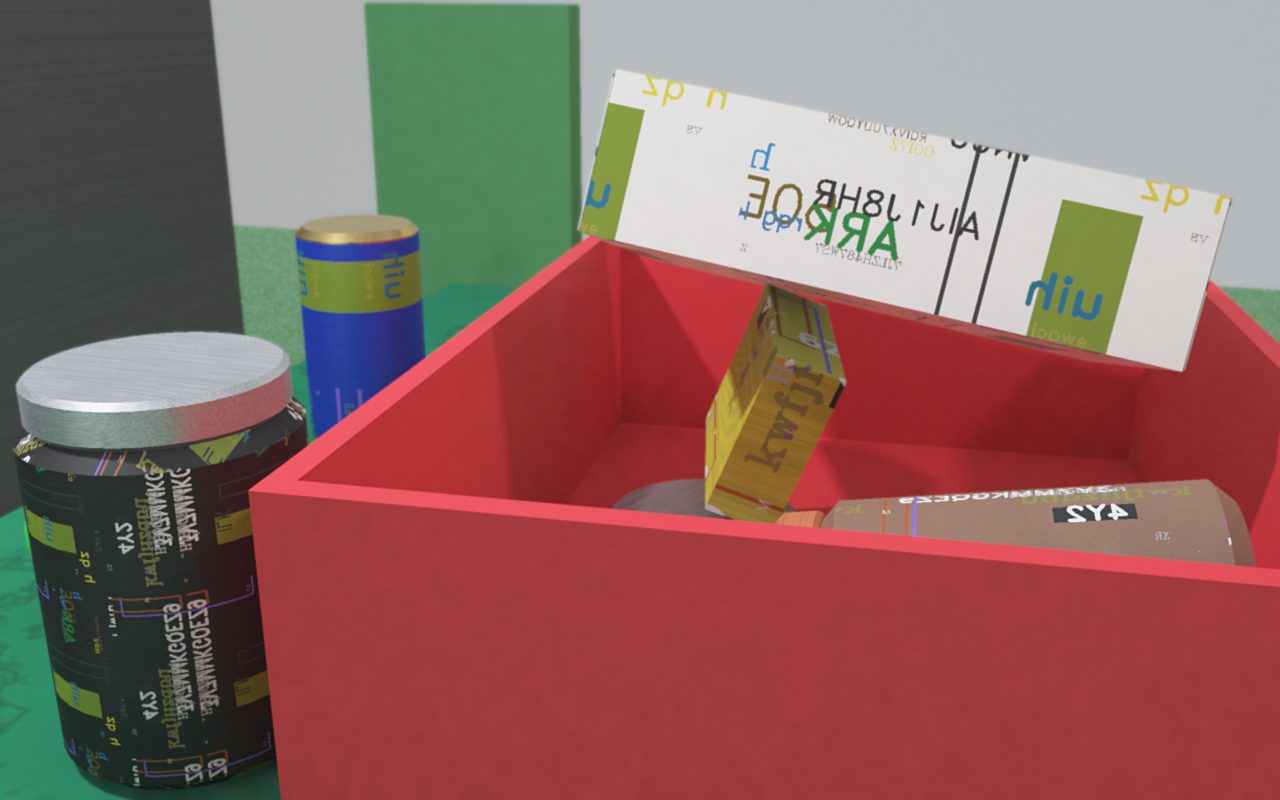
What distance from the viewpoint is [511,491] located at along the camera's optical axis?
50.2cm

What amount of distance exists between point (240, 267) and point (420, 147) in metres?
2.583

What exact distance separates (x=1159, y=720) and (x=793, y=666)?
0.084 meters

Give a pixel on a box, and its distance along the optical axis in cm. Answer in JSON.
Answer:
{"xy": [771, 407], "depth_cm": 45.7}

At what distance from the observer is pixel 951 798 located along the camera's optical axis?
0.293 meters

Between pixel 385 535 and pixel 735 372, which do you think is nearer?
pixel 385 535

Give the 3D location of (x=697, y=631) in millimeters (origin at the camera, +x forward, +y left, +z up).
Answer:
(293, -14, -57)

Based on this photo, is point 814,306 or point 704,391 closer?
point 814,306

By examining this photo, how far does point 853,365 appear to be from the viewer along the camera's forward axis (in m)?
0.666

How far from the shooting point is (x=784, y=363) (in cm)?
44.9

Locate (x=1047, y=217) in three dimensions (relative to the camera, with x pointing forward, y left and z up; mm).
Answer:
(403, -137, 61)

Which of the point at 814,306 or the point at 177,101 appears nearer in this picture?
the point at 814,306

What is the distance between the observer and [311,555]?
1.017 ft

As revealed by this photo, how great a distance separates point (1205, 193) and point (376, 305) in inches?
16.11

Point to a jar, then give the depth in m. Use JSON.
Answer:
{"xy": [155, 547], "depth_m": 0.350}

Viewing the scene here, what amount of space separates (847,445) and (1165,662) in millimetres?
402

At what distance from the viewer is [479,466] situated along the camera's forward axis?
1.506 feet

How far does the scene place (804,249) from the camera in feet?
1.371

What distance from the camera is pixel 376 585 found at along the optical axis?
30.9cm
